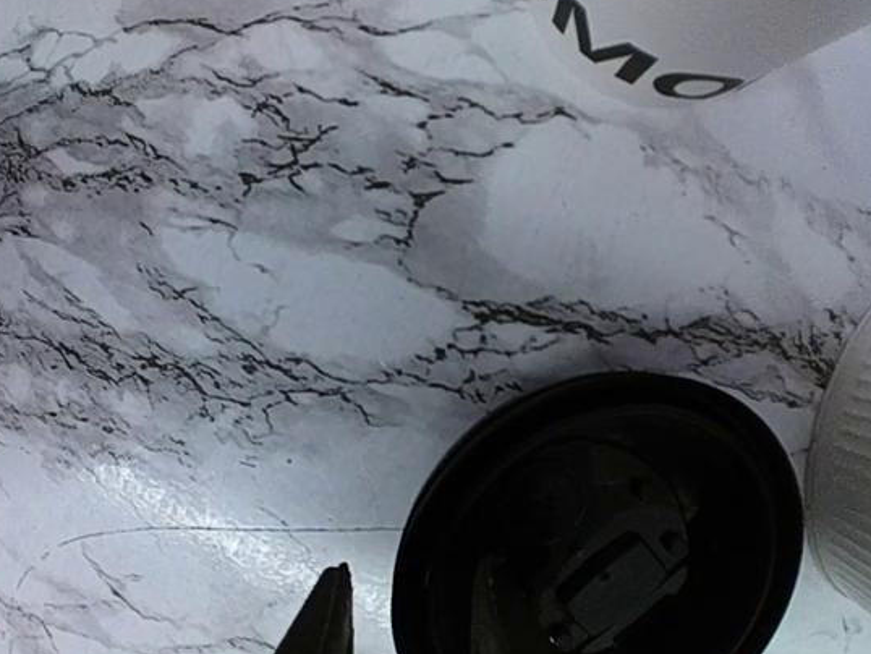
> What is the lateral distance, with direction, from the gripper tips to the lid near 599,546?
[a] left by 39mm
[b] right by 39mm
b
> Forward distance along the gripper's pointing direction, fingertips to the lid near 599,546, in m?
0.011m
